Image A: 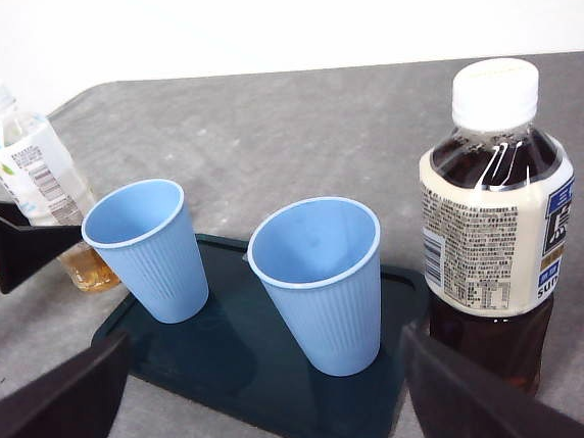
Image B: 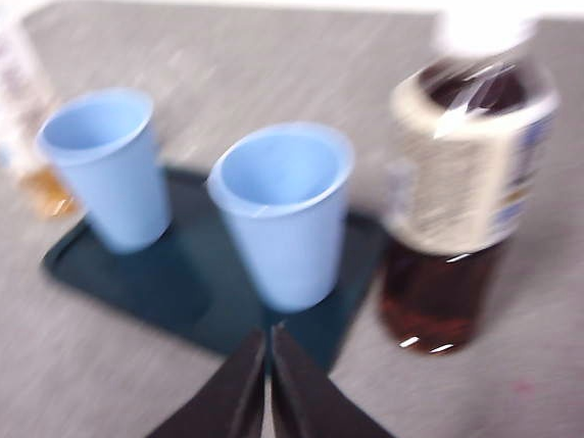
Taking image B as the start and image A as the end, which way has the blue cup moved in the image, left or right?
right
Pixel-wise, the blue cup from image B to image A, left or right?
right
